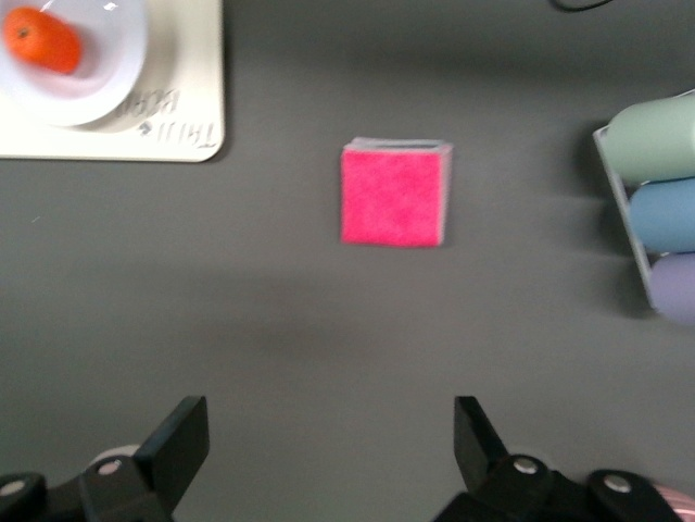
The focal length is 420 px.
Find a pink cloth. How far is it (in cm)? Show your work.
Position in the image: (394, 185)
Endpoints: (342, 191), (446, 196)
Size in the image = √((446 − 342)² + (196 − 191)²) = 104 px
Real size ≈ 12.3 cm
Distance = focal length × real size / size in the image = 420 × 12.3 / 104 = 49.7 cm
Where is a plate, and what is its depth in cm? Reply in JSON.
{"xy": [112, 26], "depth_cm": 51.9}
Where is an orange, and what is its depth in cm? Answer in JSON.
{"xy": [37, 37], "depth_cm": 47.2}
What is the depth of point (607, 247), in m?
0.491
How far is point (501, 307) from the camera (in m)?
0.520
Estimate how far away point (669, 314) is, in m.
0.432
